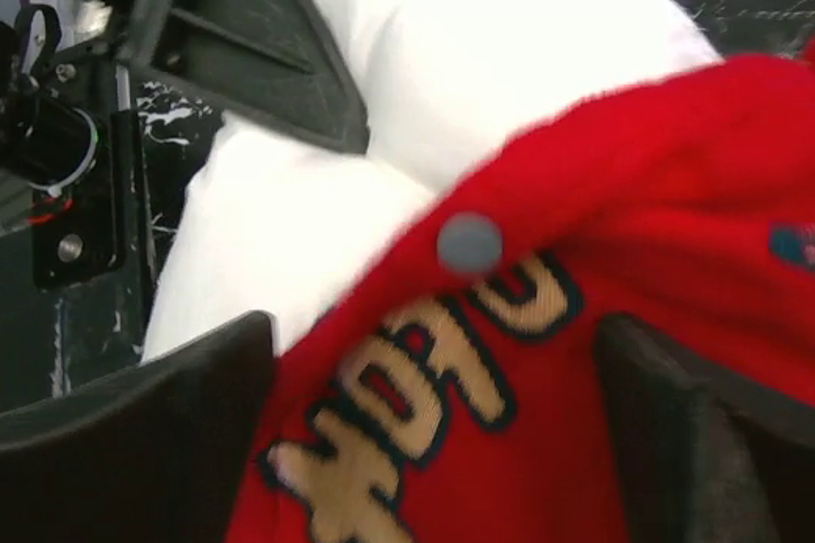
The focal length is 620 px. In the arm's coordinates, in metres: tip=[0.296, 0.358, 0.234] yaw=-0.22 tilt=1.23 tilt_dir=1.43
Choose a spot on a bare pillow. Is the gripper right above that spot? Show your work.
Bare pillow: pixel (484, 28)
Spot straight below the gripper: (435, 322)
Error right in the picture ≈ 0.013 m
Error up in the picture ≈ 0.083 m
Picture right, in the arm's axes = (cos(yaw), sin(yaw)) = (cos(-0.22), sin(-0.22)) = (0.976, -0.218)
Picture up, in the arm's axes = (-sin(yaw), cos(yaw)) = (0.218, 0.976)
Move = error right × picture right + error up × picture up = 0.013 × (0.976, -0.218) + 0.083 × (0.218, 0.976) = (0.031, 0.078) m
Target = tip + move = (0.296, 0.358) + (0.031, 0.078) = (0.327, 0.436) m
Distance to move = √(0.031² + 0.078²) = 0.084 m
Lined up (within 0.02 m)? 0.084 ≥ 0.02, so no
